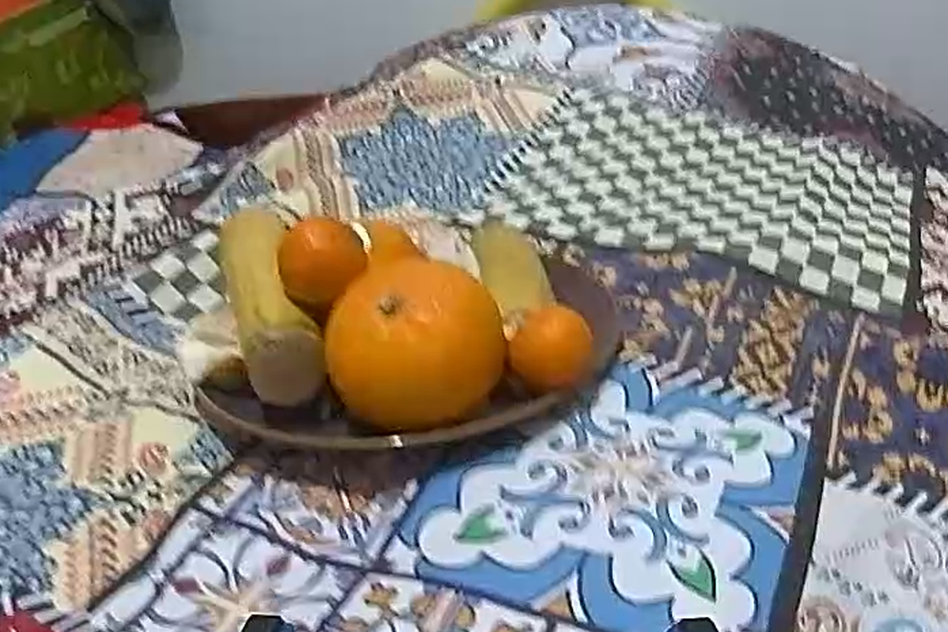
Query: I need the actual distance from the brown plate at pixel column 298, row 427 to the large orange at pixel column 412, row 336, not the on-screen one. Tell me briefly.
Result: About 69mm.
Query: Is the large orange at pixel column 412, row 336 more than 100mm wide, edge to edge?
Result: No
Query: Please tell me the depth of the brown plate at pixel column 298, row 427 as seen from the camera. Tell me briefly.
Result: The brown plate at pixel column 298, row 427 sits about 329mm away.
